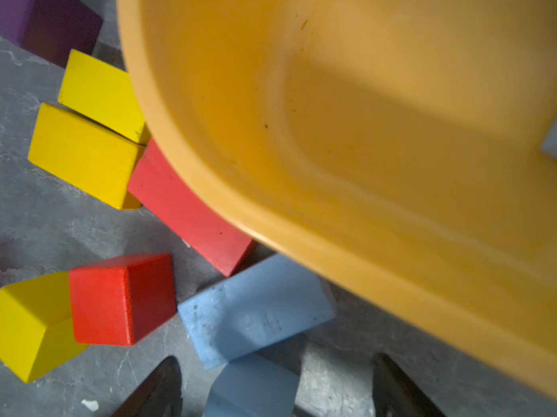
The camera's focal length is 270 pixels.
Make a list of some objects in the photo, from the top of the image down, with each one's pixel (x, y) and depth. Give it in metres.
yellow block: [102, 92], 0.121 m
yellow block: [90, 157], 0.122 m
red block: [153, 181], 0.114 m
blue block: [277, 299], 0.102 m
red block: [119, 301], 0.102 m

